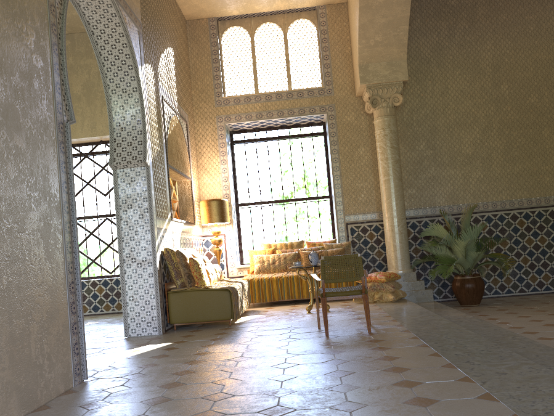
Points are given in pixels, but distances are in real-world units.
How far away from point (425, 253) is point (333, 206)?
2808mm

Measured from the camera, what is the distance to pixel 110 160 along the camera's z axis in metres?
9.93

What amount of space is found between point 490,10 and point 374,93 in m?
4.20

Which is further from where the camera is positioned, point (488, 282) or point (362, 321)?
point (488, 282)

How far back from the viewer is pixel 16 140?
5.39 metres

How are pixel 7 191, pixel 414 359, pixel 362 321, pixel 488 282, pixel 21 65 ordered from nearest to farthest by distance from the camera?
pixel 7 191, pixel 21 65, pixel 414 359, pixel 362 321, pixel 488 282

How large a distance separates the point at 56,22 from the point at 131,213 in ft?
13.5

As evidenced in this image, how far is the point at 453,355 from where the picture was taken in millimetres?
6168

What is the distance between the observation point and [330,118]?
15.0 metres

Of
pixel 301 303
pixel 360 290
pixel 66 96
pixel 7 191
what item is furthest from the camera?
pixel 301 303

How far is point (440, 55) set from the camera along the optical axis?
49.2 feet

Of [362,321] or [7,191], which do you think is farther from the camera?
[362,321]

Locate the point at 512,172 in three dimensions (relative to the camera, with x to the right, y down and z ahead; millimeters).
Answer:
(6255, -944, 14654)

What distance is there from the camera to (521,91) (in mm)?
14813

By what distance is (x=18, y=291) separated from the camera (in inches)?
202

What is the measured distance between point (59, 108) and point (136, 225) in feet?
12.6

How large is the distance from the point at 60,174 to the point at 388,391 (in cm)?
430

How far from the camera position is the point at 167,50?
12.7 meters

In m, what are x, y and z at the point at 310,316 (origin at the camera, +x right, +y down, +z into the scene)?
(0.66, 2.15, 10.77)

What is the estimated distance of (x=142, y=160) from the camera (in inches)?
389

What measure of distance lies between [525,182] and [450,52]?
4.02 metres

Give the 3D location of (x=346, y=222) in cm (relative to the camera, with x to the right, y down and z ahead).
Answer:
(188, 39, 1478)

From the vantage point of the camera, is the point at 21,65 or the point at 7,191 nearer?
the point at 7,191
